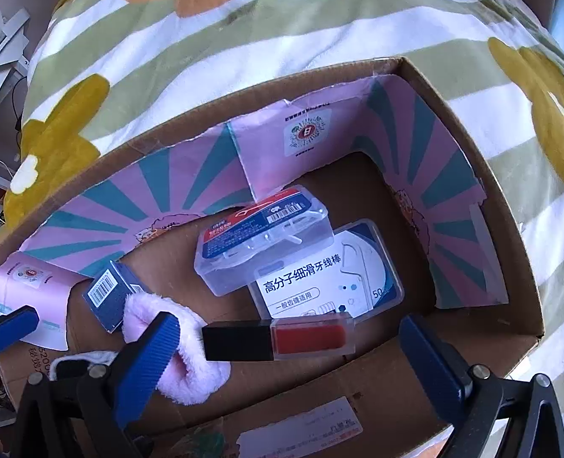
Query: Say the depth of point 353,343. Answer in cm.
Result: 12.4
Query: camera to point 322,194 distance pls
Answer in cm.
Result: 18.5
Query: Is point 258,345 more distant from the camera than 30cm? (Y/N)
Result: N.
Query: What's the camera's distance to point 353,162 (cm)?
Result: 18.8
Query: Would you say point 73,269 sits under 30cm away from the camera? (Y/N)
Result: Y.
